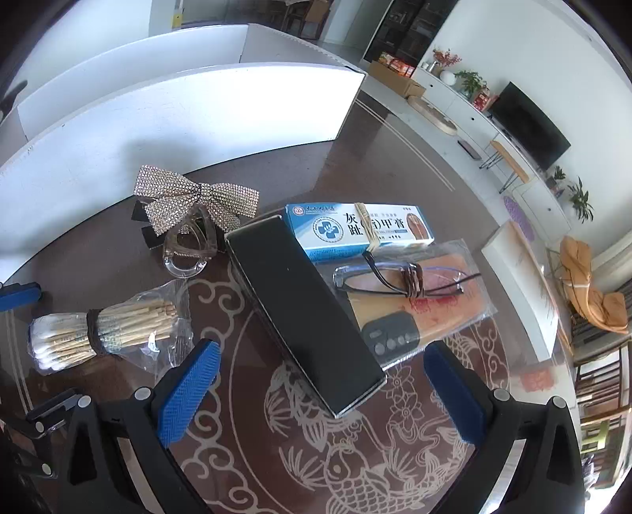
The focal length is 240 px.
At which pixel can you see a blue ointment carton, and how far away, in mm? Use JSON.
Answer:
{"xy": [355, 229], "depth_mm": 191}

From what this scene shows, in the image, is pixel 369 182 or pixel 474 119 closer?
pixel 369 182

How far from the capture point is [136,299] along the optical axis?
0.12m

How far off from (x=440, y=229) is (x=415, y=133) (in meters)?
0.25

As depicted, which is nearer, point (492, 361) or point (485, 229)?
point (492, 361)

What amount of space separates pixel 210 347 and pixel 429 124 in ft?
8.26

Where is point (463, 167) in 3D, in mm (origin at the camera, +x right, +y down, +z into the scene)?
(1190, -869, 1625)

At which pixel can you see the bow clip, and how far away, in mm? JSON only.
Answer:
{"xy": [194, 201], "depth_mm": 127}

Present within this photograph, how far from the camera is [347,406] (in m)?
0.10

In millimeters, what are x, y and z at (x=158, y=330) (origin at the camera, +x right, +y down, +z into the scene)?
(-91, 33, 113)

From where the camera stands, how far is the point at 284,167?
0.23 m

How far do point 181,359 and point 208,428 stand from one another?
48mm

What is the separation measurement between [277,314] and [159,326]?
73 mm

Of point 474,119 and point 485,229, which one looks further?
point 474,119

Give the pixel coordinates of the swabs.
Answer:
(103,328)

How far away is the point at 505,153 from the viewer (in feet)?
5.15

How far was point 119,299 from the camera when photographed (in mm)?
132

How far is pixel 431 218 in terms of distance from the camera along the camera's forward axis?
27.1 centimetres

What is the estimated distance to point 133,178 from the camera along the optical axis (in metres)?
0.15

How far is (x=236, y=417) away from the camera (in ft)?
0.42
